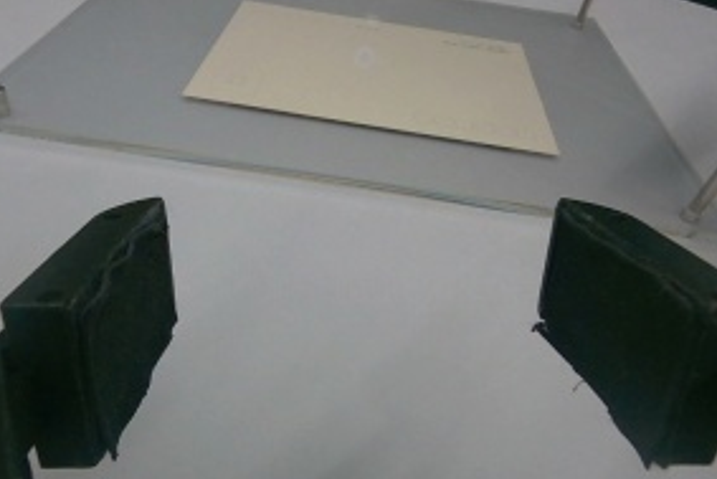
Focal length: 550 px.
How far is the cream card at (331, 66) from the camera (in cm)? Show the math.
Physical size ≈ 18.7 cm
Opposite edges: (213, 47), (541, 100)
Apparent size = sqrt((541 - 213)^2 + (100 - 47)^2) = 332 px
Distance = focal length * physical size / apparent size = 550 * 18.7 / 332 = 31.0 cm
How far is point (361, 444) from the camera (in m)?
0.146
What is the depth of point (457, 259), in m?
0.203
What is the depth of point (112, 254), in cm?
8.2
